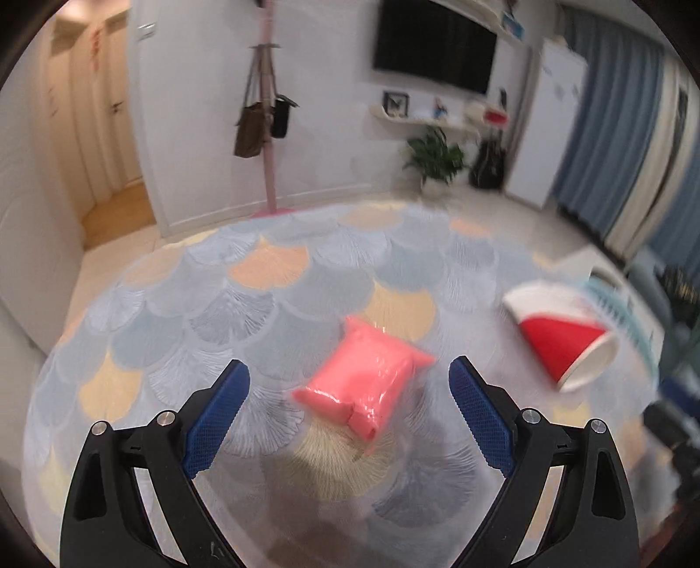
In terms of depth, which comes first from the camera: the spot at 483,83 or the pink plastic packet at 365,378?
the pink plastic packet at 365,378
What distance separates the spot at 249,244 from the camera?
198 mm
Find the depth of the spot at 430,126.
1667 mm
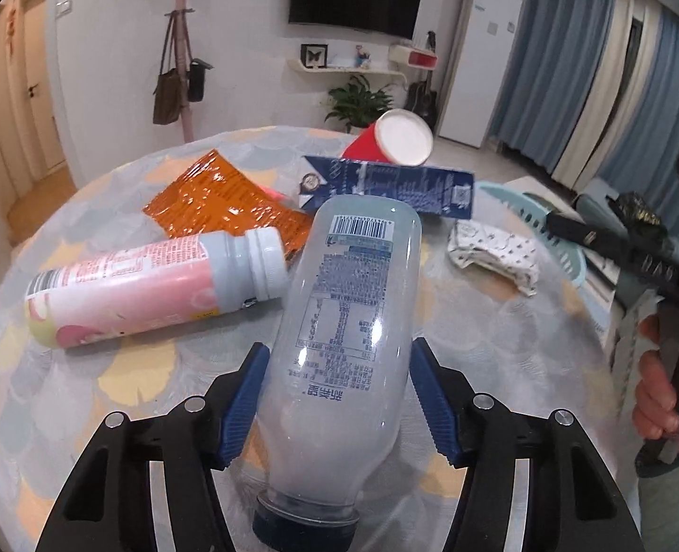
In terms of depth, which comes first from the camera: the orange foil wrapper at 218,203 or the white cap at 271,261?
the white cap
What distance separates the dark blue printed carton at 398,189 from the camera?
195 mm
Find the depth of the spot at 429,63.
1860 mm
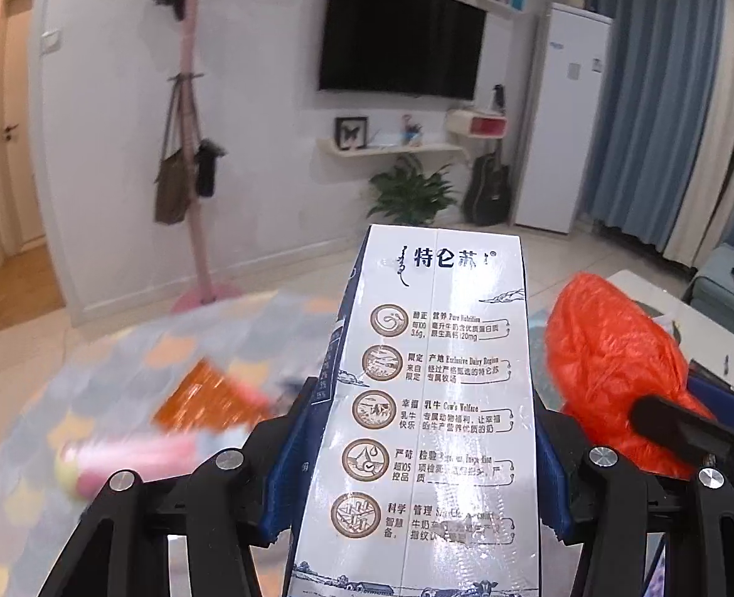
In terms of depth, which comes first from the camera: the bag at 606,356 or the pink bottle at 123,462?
the bag
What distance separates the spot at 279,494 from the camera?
76 mm
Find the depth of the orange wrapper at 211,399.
293 mm
